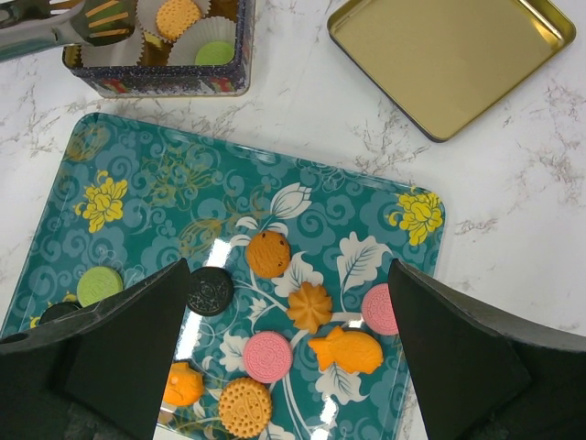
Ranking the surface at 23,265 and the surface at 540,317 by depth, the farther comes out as the surface at 23,265.
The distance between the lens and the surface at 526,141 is 334 mm.
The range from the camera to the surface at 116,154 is 369 mm.
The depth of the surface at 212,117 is 369 mm.
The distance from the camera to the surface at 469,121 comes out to 339 mm.
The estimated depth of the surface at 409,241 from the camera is 327 mm.
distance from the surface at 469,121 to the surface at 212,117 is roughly 253 mm
